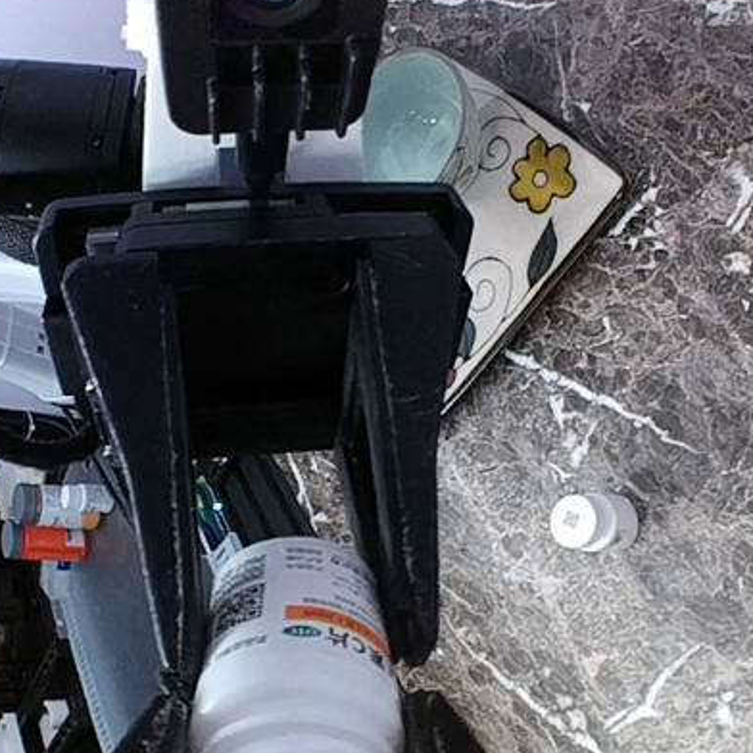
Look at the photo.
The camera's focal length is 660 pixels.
Getting the white pill bottle to the white bottle cap at pixel (596, 521) means moving it which way on screen, right or left? Right
Which vertical direction in the image should the gripper move in to avoid contact with the white pill bottle? Down
So to get the white bottle cap at pixel (596, 521) to the white pill bottle, are we moving it closer to the camera or farther from the camera? Closer
